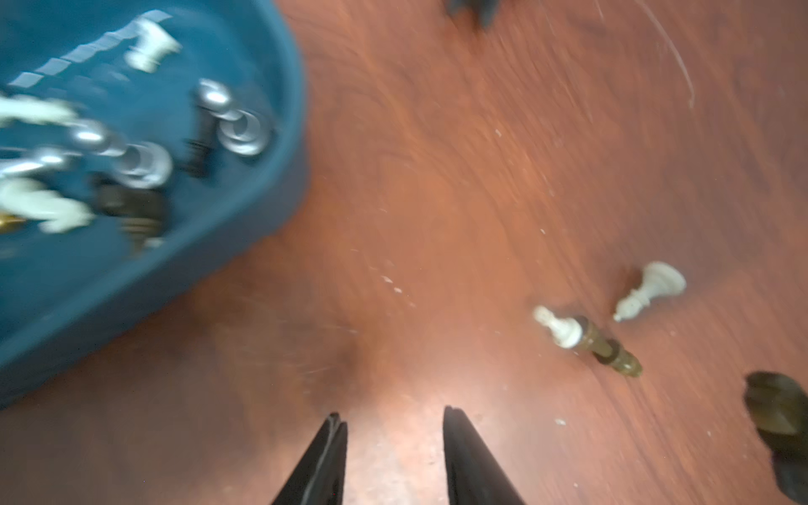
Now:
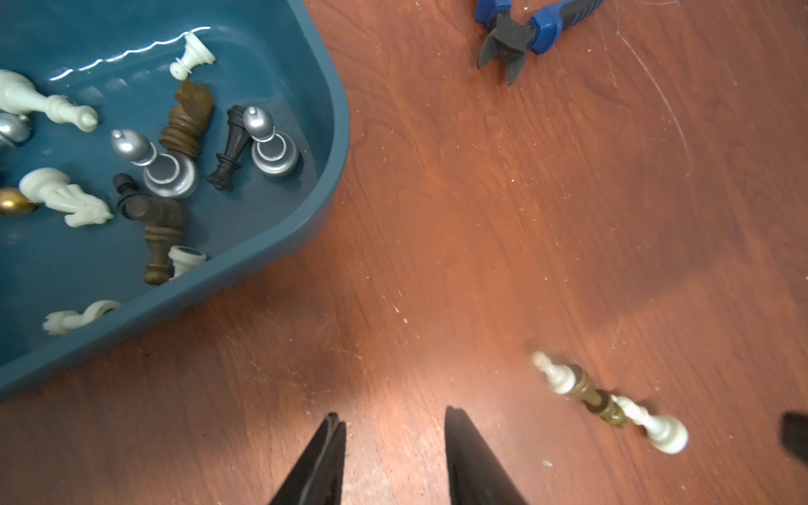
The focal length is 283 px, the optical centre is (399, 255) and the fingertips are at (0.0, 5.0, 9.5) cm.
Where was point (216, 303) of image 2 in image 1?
[202, 291]
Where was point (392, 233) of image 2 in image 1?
[376, 202]
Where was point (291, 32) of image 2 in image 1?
[242, 2]
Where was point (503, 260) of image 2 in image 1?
[495, 217]
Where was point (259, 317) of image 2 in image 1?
[248, 302]
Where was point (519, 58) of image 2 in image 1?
[493, 2]
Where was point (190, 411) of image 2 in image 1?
[191, 402]
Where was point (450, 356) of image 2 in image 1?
[448, 321]
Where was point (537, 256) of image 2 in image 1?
[531, 208]
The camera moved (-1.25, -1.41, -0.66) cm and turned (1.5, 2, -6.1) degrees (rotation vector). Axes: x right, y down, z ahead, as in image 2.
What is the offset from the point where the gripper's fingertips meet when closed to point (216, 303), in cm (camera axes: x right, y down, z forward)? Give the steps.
Same point in image 1: (202, 291)
Lens distortion: small
With the camera's turn undone = (202, 291) rotated by (-1.5, -2, 6.1) degrees = (183, 277)
Parallax in x = 183 − 216 = -33 px
Pixels from centre = 183 − 399 = -216 px
Depth = (focal length × move right − pixels from centre × move ahead) ÷ parallax = (283 × (-1.25) − (-216) × (-0.66)) ÷ (-33) = (-353.75 − 142.56) ÷ (-33) = -496.31 ÷ (-33) = 15.0 cm
Right of the camera ≈ -9.7 cm
Down from the camera ≈ 2.4 cm
Offset = (right, down, depth) − fingertips = (-9.7, 2.4, 15.0) − (0.0, 5.0, 9.5) = (-9.7, -2.6, 5.5) cm
If I closed now, would that point be between the fingertips? no
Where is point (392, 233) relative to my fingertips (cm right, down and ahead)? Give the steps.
Same point in image 1: (376, 202)
Lens distortion: small
With the camera's turn undone = (376, 202) rotated by (-1.5, -2, 6.1) degrees = (372, 207)
Parallax in y = 207 − 233 = -26 px
Pixels from centre = 207 − 255 = -48 px
Depth = (focal length × move down − pixels from centre × move ahead) ÷ parallax = (283 × (-1.41) − (-48) × (-0.66)) ÷ (-26) = (-399.03 − 31.68) ÷ (-26) = -430.71 ÷ (-26) = 16.6 cm
Right of the camera = (x − centre x) × depth ÷ focal length = (392 − 399) × 16.6 ÷ 283 = -0.4 cm
Down from the camera = (y − centre y) × depth ÷ focal length = (233 − 255) × 16.6 ÷ 283 = -1.3 cm
Offset = (right, down, depth) − fingertips = (-0.4, -1.3, 16.6) − (0.0, 5.0, 9.5) = (-0.4, -6.3, 7.1) cm
If I closed now, would that point be between the fingertips? no
